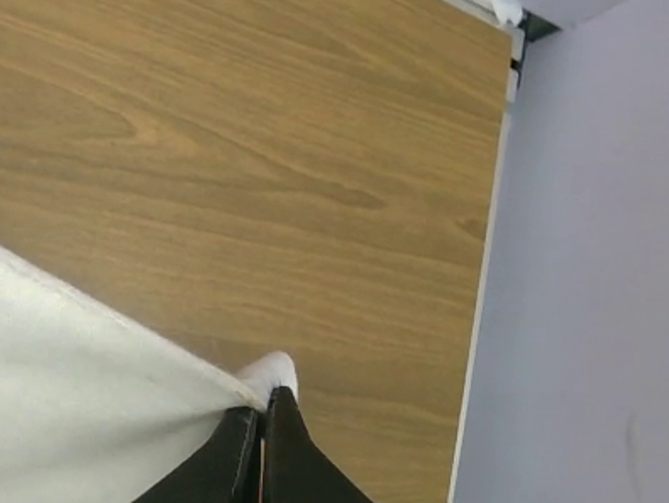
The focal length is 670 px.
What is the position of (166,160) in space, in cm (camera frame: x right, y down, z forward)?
(-7.8, -4.2, 30.8)

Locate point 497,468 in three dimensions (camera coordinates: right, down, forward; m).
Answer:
(0.096, 0.128, 0.387)

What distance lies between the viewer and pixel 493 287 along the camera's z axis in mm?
411

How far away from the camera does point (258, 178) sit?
1.081 ft

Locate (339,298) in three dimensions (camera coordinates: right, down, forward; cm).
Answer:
(0.2, 2.5, 34.4)

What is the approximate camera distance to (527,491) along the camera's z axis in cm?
37.3

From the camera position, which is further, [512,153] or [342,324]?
[512,153]

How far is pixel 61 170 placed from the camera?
0.929 ft

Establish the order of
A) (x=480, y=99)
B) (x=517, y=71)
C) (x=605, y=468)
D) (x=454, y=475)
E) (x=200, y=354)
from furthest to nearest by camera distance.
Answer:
(x=517, y=71) > (x=480, y=99) > (x=454, y=475) > (x=605, y=468) > (x=200, y=354)

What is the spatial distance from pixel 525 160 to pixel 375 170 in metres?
0.120

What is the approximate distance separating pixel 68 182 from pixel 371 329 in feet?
0.545

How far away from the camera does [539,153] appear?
1.420 ft

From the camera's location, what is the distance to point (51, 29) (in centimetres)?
28.9

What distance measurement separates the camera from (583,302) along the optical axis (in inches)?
15.01

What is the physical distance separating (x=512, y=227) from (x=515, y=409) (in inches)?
4.35

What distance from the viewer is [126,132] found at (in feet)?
0.983

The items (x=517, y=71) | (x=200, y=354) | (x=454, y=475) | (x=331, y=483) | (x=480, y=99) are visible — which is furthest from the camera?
(x=517, y=71)

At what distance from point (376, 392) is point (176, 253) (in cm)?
12.7

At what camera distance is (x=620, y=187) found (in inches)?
15.01

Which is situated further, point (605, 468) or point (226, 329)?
point (605, 468)

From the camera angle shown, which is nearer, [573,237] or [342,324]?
[342,324]

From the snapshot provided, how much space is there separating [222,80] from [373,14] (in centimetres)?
10.2

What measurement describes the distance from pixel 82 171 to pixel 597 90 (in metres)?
0.302
